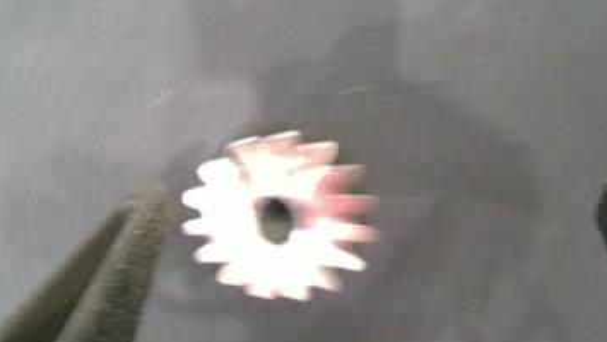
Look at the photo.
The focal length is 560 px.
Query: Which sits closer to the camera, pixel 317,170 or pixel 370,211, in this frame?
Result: pixel 317,170
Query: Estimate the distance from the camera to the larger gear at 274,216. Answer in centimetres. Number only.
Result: 15.4
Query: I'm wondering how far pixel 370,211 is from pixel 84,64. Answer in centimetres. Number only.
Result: 9.8
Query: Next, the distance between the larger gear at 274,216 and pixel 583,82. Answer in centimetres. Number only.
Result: 10.2
